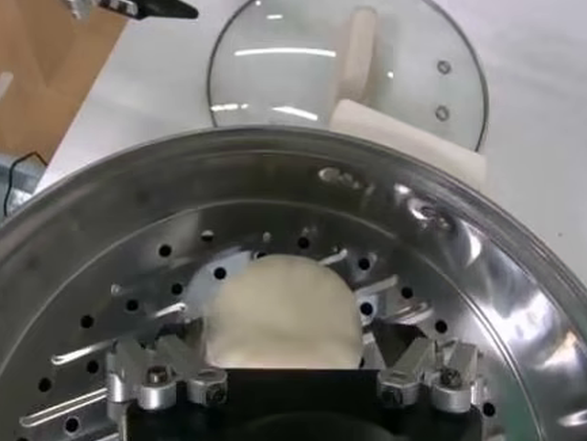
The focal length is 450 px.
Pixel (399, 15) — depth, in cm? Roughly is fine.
Pixel (399, 15) sits 49 centimeters from the camera.
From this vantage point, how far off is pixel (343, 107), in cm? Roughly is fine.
Pixel (343, 107) lies at roughly 22 centimeters from the camera.
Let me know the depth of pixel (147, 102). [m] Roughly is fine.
The range from the camera to pixel (147, 102) is 0.44 meters.
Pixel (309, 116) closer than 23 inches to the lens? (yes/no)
yes
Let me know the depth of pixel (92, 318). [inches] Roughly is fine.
In this image, the depth of pixel (92, 318) is roughly 9 inches.
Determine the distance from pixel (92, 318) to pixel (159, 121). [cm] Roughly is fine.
The straight-line distance between pixel (92, 318) and pixel (159, 121) is 25 centimeters.
